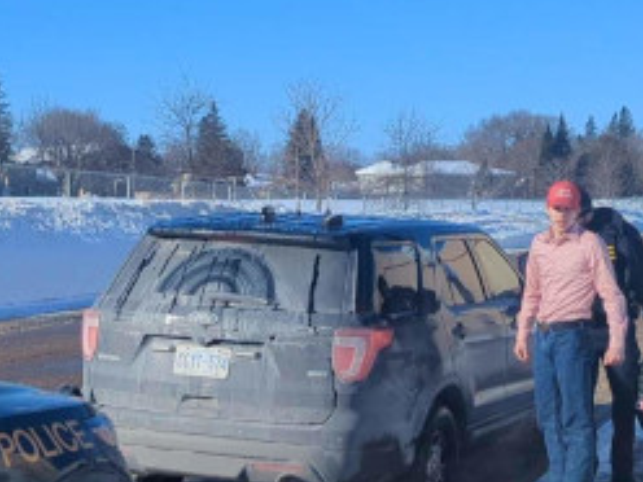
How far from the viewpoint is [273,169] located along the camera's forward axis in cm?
5165

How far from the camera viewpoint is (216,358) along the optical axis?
6.48 metres

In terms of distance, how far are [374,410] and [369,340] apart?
0.35 m

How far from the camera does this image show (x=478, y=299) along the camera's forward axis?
7841 millimetres

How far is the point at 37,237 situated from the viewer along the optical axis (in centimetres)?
2507

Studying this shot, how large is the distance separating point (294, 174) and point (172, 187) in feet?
12.6

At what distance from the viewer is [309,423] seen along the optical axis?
6.29 metres

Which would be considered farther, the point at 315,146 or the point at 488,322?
the point at 315,146

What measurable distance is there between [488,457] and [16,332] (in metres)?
8.70

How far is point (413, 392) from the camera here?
21.9 ft

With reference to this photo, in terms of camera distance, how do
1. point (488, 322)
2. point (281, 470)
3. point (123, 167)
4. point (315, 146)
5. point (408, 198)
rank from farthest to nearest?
point (123, 167)
point (408, 198)
point (315, 146)
point (488, 322)
point (281, 470)

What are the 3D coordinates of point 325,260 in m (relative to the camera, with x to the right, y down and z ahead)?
(0.02, 0.10, 6.57)

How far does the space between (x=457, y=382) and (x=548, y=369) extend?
1.83 feet

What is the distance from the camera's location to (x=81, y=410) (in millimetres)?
4669

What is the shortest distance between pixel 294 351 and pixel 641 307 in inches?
106

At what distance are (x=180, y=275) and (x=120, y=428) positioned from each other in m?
0.85

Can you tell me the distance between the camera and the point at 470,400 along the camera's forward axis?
741 cm

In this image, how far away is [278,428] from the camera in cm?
633

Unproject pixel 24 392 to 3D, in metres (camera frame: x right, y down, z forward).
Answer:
(-1.08, 0.55, 4.70)

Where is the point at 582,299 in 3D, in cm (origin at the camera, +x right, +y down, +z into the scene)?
(139, 31, 684)

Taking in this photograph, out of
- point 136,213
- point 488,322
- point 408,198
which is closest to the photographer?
point 488,322

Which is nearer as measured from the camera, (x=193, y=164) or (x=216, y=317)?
(x=216, y=317)

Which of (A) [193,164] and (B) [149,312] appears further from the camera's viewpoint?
(A) [193,164]
